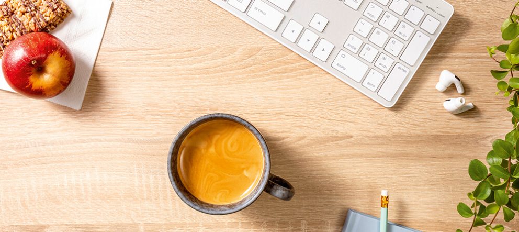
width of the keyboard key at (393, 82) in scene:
1.5 centimeters
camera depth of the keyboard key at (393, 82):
65.4 centimeters
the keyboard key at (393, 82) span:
3.6 centimeters
